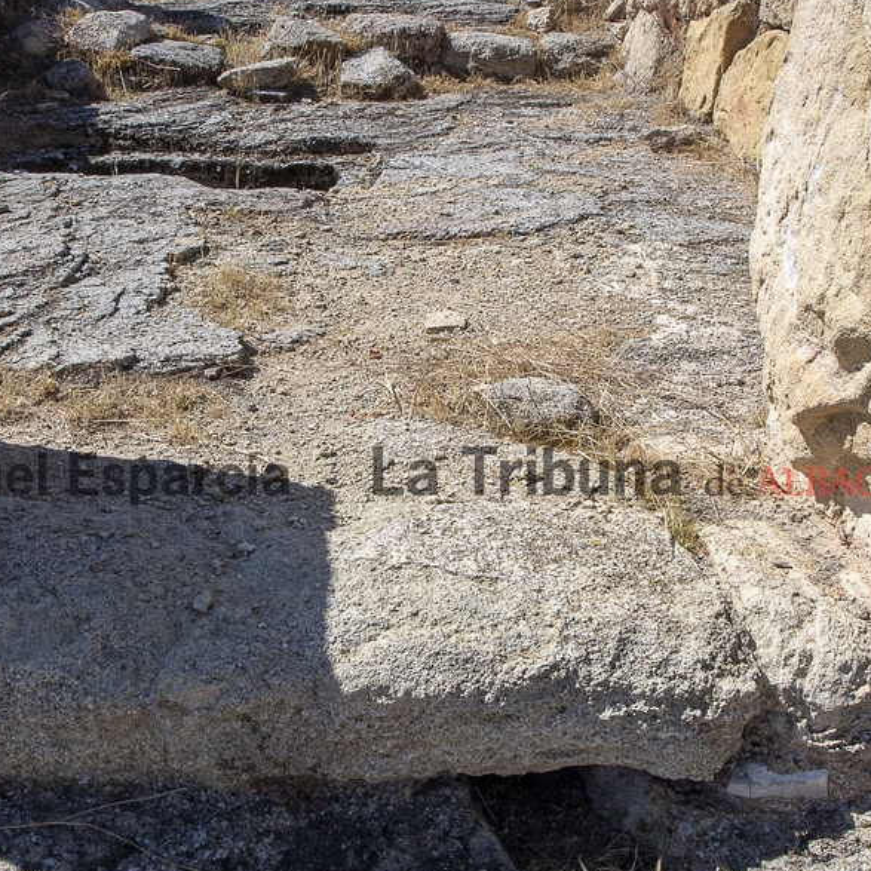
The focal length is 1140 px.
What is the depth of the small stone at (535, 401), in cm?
259.7
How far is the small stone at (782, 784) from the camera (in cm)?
189.7
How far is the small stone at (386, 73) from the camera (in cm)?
541.4
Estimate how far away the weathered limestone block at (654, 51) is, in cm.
536.7
